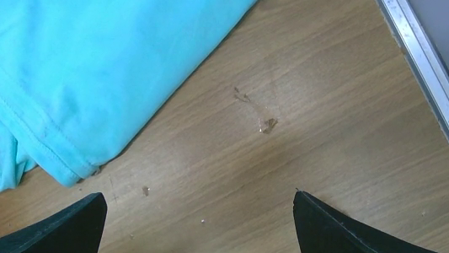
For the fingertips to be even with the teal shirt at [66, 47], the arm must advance 0.18 m.
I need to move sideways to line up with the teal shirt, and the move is 0.12 m to the left.
